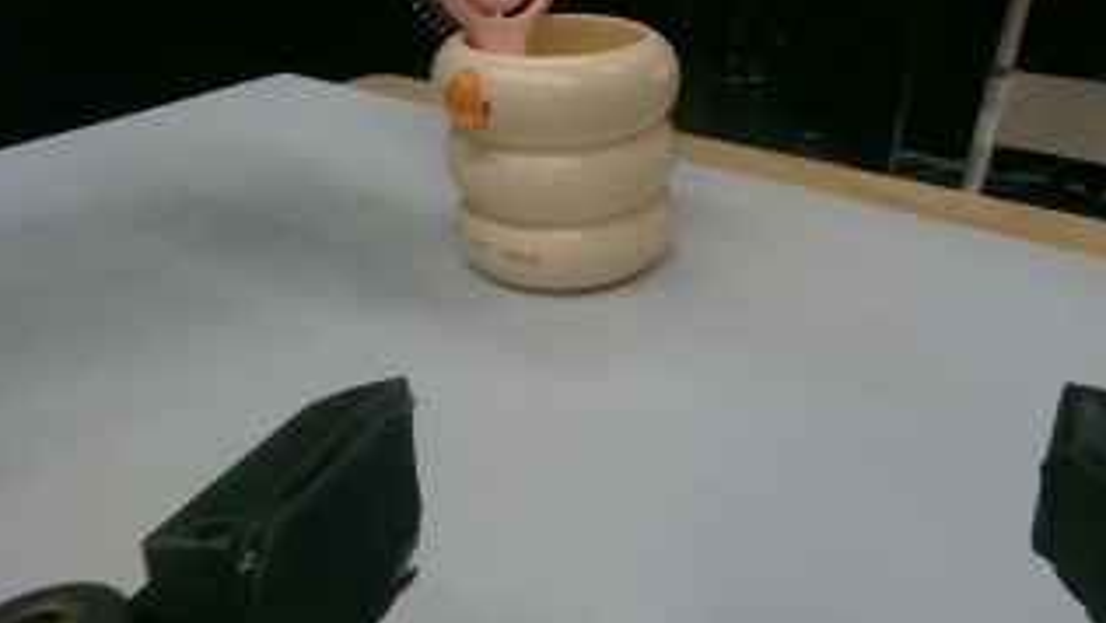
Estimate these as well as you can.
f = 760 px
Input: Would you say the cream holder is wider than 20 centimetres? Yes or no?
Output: no
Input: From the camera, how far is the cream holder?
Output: 29.5 centimetres
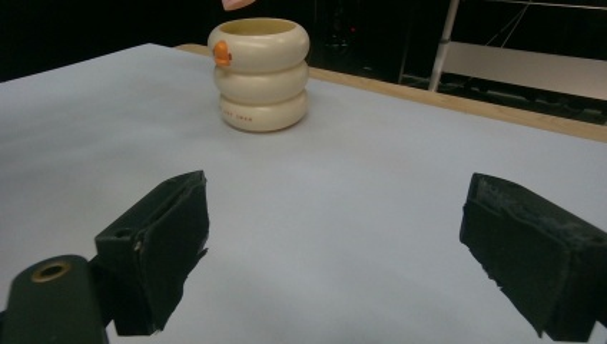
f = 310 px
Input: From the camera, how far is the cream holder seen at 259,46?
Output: 28.1 centimetres
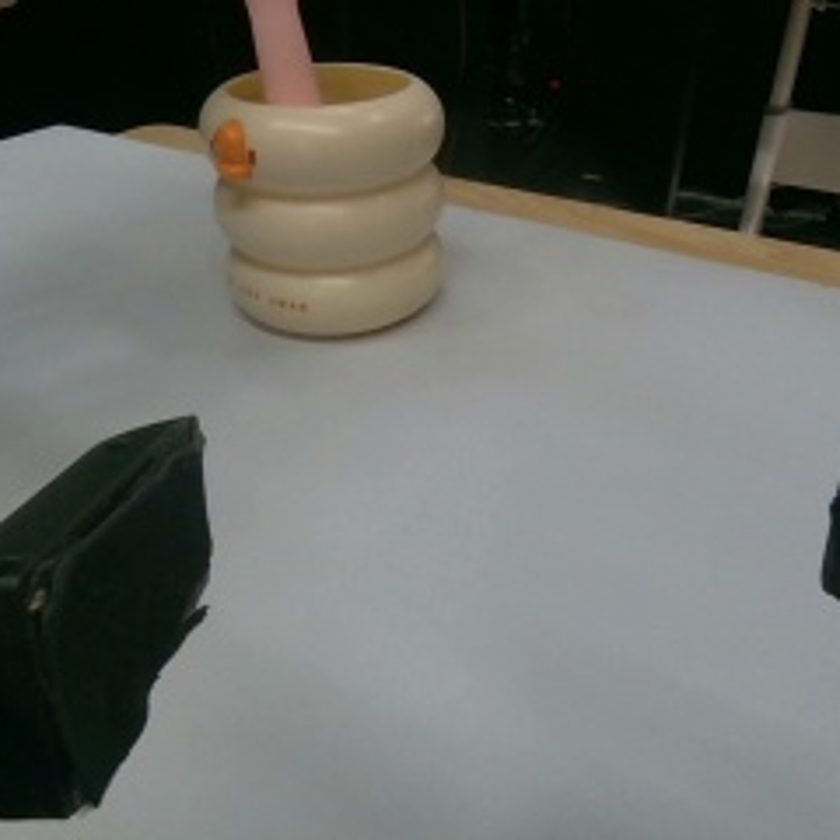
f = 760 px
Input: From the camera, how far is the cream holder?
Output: 29.5 centimetres
